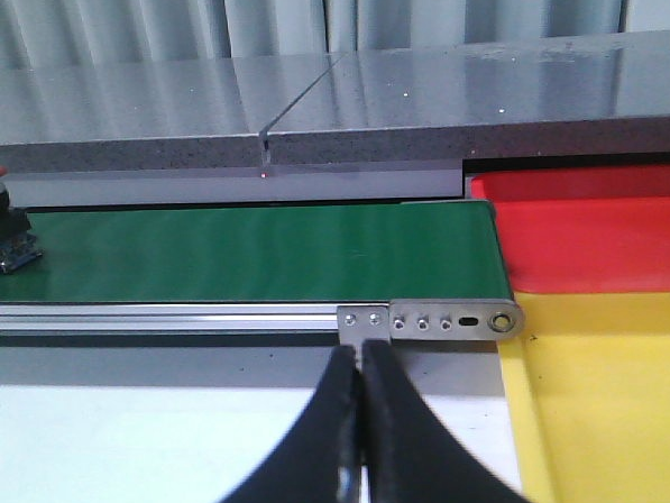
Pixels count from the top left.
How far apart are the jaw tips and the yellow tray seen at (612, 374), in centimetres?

30.3 cm

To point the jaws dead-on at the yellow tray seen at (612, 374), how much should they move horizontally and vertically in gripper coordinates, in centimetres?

right 16.3 cm, then down 14.2 cm

